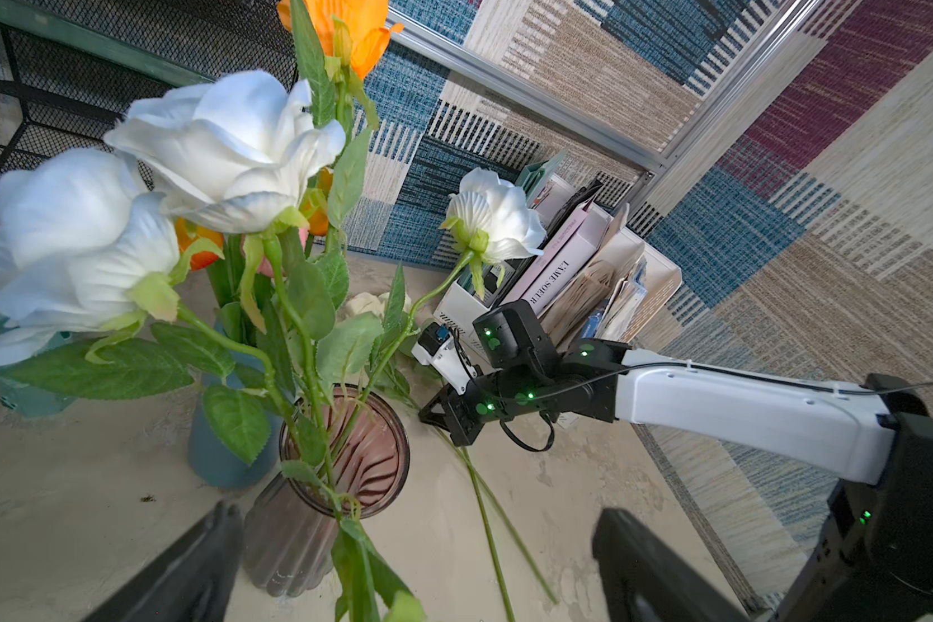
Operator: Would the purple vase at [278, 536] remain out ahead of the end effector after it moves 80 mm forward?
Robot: Yes.
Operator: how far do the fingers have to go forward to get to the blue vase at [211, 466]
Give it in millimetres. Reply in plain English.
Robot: About 210 mm.
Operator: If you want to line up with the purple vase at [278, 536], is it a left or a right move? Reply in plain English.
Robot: Going by the photo, left.
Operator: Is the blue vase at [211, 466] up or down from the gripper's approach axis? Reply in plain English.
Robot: Go down.
